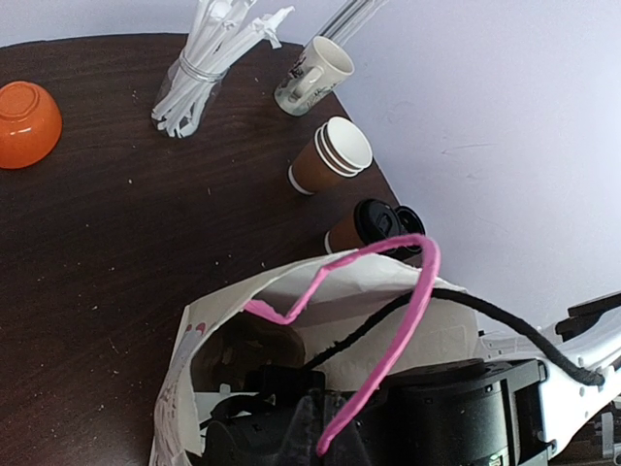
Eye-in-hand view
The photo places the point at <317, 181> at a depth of 0.492 m.
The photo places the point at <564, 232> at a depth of 0.533 m.
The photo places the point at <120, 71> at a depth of 0.383 m.
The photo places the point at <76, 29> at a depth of 0.338 m.
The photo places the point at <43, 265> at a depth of 0.256 m.
